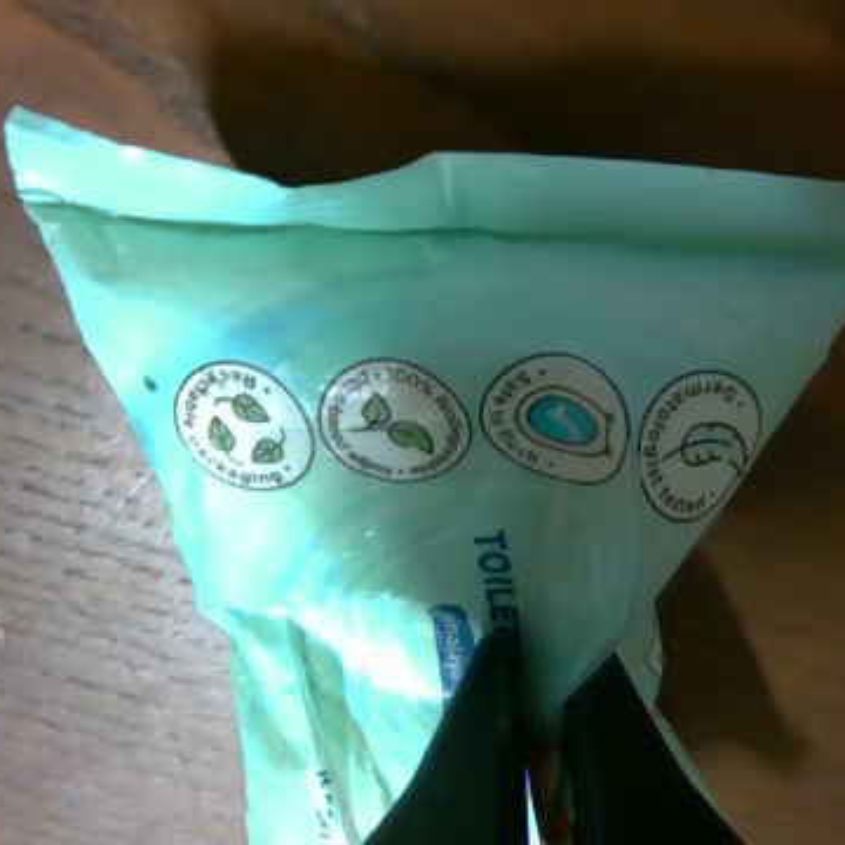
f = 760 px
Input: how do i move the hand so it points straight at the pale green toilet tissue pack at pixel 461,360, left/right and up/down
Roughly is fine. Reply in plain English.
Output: Depth aside, aligning with the pale green toilet tissue pack at pixel 461,360 needs a move of 1 centimeter to the left and 4 centimeters up.
